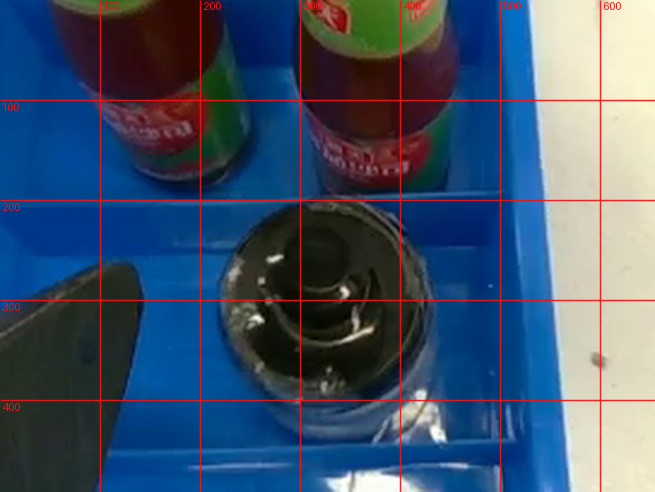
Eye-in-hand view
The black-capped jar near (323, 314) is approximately 53 mm in width.
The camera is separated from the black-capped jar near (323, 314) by 238 mm.
